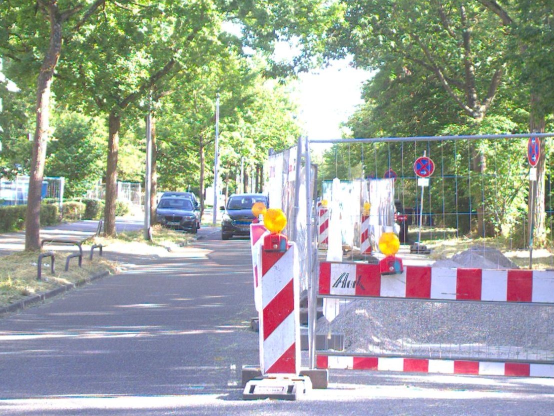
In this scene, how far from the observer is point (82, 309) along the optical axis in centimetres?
2408

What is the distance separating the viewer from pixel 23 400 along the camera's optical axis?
1339 centimetres

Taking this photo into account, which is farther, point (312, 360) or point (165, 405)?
point (312, 360)

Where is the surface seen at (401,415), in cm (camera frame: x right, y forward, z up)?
(88, 1212, -146)

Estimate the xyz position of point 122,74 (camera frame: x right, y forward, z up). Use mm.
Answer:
(-4220, 46881, 3635)

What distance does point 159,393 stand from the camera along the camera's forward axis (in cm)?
1355

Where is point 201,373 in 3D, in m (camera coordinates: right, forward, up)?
(-0.67, 15.18, -1.46)

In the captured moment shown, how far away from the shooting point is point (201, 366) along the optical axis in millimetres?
15766

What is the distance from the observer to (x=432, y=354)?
16923mm

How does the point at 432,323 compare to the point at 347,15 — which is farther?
the point at 347,15

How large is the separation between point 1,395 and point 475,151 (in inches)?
1770

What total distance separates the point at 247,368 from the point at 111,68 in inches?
1249

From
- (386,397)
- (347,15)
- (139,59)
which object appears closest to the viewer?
(386,397)

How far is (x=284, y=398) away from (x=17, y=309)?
10790 mm

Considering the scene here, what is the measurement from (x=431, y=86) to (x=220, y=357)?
48.5 metres

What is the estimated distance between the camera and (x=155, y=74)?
158 feet

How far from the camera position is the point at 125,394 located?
1364cm

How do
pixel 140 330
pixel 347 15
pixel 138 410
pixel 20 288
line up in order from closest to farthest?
1. pixel 138 410
2. pixel 140 330
3. pixel 20 288
4. pixel 347 15

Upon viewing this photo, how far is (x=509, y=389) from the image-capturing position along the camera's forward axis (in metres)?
14.0

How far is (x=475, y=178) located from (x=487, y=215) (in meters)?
1.57

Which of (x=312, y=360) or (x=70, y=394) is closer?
(x=70, y=394)

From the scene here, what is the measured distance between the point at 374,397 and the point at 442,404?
0.61 metres

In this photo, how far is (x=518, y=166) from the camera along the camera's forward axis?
2051 inches
